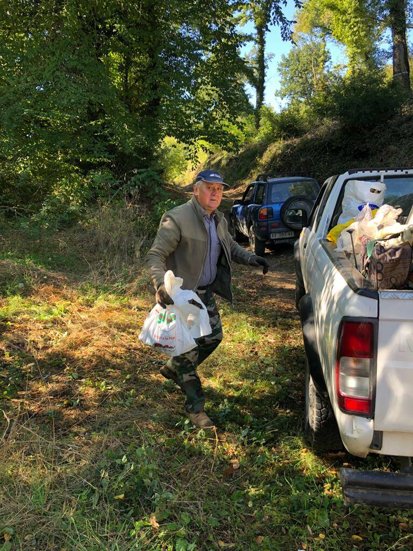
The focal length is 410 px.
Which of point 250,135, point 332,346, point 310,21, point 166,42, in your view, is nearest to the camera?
point 332,346

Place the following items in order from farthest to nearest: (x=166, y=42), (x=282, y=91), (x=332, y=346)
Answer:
1. (x=282, y=91)
2. (x=166, y=42)
3. (x=332, y=346)

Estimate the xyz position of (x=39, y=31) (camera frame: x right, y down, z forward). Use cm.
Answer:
(-368, -537, 911)

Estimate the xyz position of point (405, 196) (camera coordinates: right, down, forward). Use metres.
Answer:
(2.10, -0.84, 4.38)

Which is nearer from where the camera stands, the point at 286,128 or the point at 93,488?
the point at 93,488

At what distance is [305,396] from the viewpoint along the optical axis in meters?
3.71

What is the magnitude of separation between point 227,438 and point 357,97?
14.2 meters

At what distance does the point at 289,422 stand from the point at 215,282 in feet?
4.36

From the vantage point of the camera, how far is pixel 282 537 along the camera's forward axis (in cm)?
238

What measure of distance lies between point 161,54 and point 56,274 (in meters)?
6.99

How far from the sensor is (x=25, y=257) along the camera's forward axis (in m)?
7.30

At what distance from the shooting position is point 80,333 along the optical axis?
4898 mm

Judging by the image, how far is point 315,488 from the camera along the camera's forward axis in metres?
2.74

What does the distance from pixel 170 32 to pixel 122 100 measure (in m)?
2.20

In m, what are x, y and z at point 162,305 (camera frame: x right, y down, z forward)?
(-0.32, 0.22, 3.01)

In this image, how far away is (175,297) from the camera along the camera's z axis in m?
2.95

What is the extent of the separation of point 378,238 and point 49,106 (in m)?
8.02

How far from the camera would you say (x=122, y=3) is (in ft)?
32.6

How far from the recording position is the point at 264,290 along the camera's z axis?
7516mm

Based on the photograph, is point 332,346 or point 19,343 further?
point 19,343

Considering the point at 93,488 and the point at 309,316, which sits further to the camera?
the point at 309,316

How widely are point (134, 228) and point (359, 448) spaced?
7.01 m

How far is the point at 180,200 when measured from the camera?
11125 millimetres
